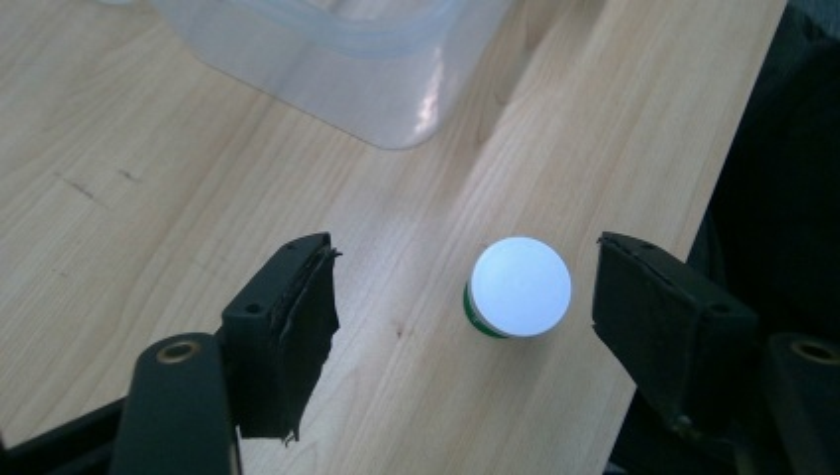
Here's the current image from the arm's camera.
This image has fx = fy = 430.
Could you tell me the width of the small white-capped jar (cm)? Round it.
4
What's the z-distance of the bench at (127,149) from the camera (cm)? Round it.
25
depth of the small white-capped jar
In cm, please. Round it.
17
How much is the distance from the bench to the small white-capped jar at (516,289) (cm)? Round it.
24
